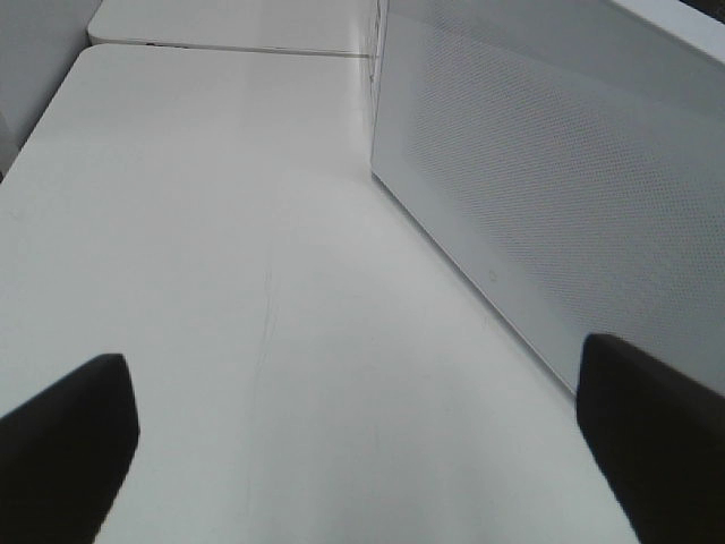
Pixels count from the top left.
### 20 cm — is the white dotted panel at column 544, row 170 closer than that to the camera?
No.

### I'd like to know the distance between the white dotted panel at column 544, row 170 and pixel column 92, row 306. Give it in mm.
About 344 mm.

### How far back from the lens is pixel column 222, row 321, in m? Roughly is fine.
About 0.43 m.

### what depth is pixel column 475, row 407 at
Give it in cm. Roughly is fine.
About 39 cm.

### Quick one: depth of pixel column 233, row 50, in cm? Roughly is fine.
About 71 cm.

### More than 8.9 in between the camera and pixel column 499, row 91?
Yes.

